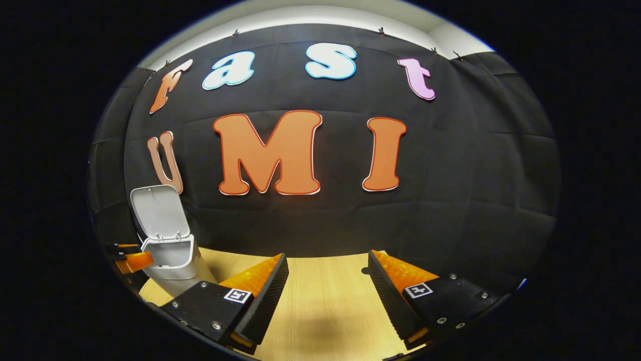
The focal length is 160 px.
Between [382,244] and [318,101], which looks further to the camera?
[382,244]

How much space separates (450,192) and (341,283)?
570 mm

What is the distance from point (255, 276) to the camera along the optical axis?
0.311 ft

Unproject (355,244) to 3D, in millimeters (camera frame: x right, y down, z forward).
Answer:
(125, 243, 537)

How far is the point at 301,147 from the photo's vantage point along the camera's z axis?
1.387 ft

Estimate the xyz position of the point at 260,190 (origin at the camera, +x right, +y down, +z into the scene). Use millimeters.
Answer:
(-181, 18, 456)

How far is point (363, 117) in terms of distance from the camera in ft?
1.38

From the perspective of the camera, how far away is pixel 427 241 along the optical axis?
55.1 centimetres

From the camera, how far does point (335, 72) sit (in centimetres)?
36.9

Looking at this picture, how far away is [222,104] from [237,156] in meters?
0.20

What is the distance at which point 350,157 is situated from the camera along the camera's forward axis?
450 millimetres

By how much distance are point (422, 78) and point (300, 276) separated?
38.47 inches

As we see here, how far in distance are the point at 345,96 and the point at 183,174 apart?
602 mm

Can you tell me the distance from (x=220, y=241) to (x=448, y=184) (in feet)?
3.06

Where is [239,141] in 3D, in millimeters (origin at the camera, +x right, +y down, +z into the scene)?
(-233, -142, 402)

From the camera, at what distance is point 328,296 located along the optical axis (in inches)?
15.24

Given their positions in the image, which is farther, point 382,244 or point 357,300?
point 382,244

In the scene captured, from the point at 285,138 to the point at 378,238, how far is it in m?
0.49

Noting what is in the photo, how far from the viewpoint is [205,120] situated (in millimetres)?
367

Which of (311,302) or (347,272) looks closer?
(311,302)

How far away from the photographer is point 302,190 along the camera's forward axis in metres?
0.46
